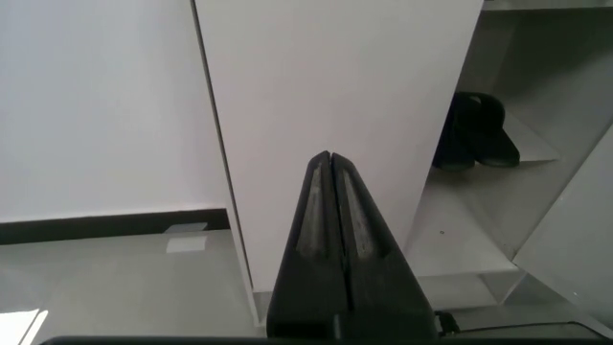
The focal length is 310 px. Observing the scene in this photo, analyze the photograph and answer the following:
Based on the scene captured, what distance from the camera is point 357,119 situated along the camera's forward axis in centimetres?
31.9

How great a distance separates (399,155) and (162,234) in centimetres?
59.7

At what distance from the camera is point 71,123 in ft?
1.789

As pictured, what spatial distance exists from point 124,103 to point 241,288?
1.330 feet

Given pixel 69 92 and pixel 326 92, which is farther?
pixel 69 92

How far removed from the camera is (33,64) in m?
0.476

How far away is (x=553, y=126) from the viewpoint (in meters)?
0.444

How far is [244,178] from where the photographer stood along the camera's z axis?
36.1cm

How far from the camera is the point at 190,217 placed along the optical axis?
712mm

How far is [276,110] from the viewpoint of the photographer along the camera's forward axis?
1.006 feet

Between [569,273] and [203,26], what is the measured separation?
57.1 cm

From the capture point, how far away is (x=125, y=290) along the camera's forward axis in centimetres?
61.7

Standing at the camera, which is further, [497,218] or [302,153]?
[497,218]

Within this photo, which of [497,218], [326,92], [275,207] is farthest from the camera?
[497,218]

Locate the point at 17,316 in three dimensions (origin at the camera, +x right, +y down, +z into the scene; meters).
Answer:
(-0.540, 0.261, 0.579)

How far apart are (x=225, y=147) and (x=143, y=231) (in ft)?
1.693

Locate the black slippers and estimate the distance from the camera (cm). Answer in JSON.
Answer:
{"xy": [476, 129], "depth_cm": 45.1}

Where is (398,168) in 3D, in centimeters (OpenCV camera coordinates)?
(10.8, -1.1, 36.5)
